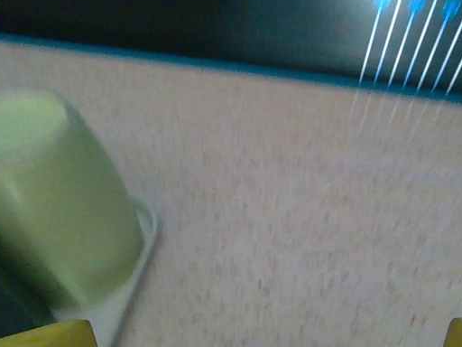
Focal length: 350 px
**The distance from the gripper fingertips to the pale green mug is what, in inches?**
5.0 in

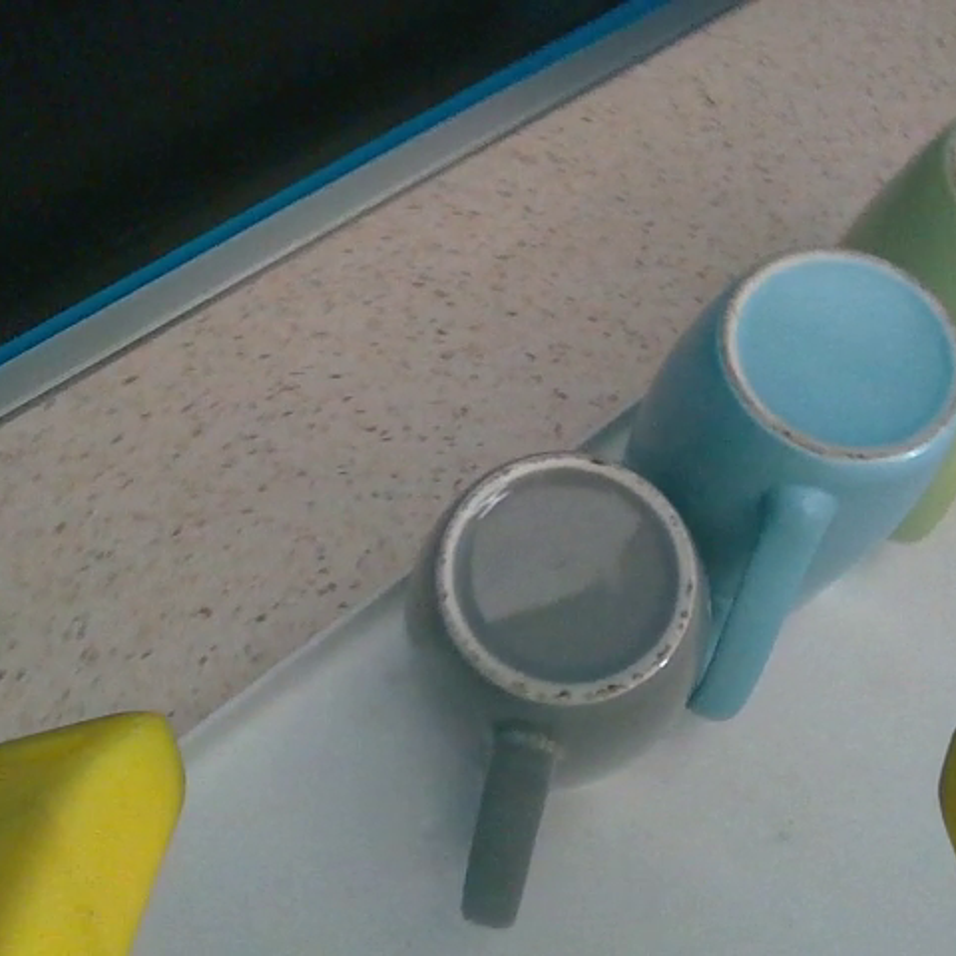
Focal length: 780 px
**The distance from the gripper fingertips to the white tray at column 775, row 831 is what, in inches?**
6.7 in

